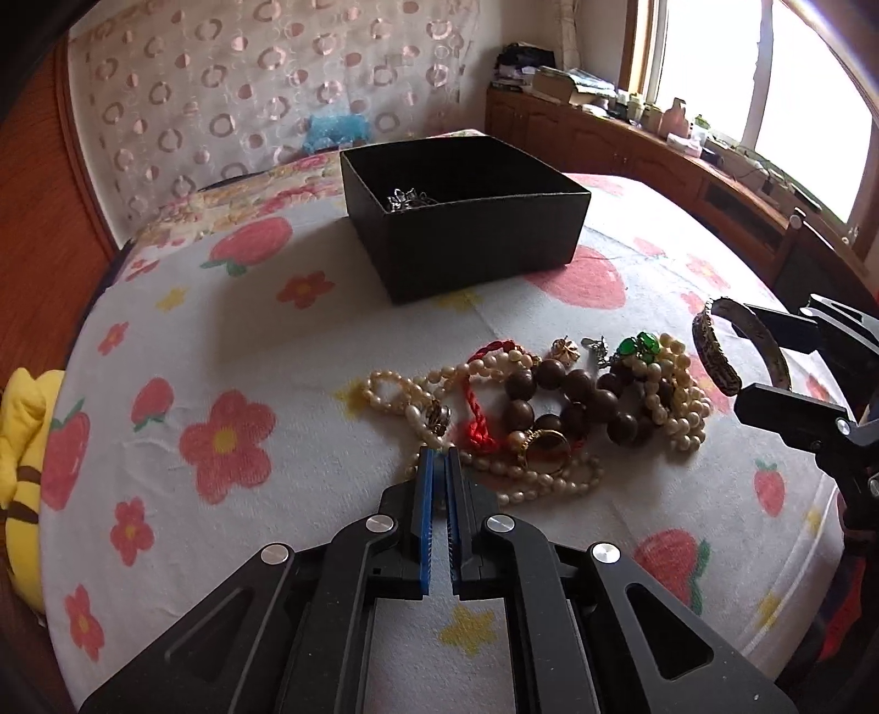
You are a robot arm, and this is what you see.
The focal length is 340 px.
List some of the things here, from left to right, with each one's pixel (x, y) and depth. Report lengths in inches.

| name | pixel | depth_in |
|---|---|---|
| silver jewelry | [400, 201] | 9.0 |
| pearl necklace | [415, 399] | 5.7 |
| silver jewelry | [438, 416] | 5.4 |
| red braided cord | [477, 432] | 5.2 |
| black box | [501, 212] | 6.2 |
| wooden cabinet | [569, 139] | 50.5 |
| silver jewelry | [597, 351] | 6.6 |
| green gemstone jewelry | [645, 346] | 5.2 |

